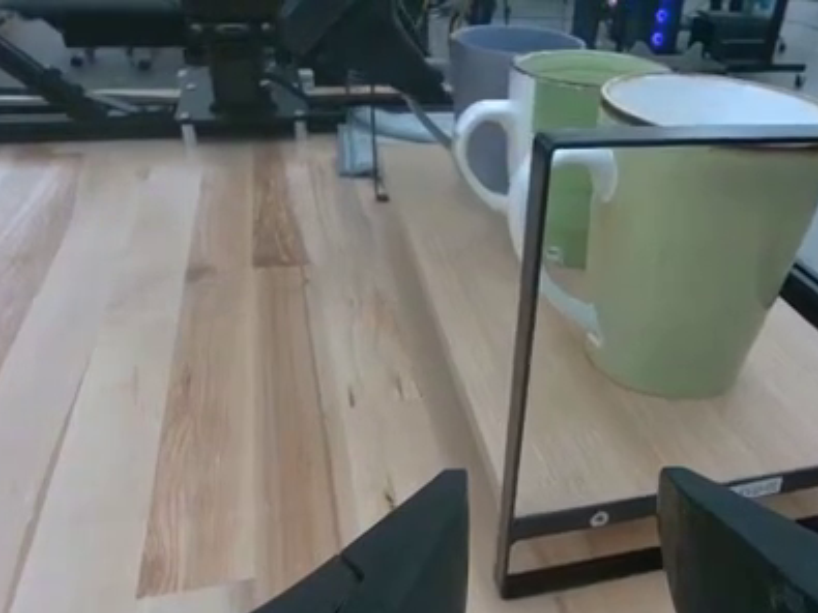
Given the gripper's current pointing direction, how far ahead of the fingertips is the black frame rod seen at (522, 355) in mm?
96 millimeters
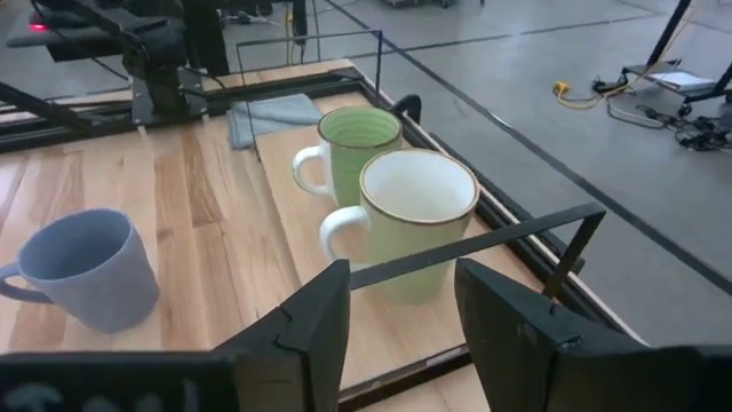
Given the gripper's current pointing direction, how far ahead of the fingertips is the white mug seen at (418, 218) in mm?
162 millimeters
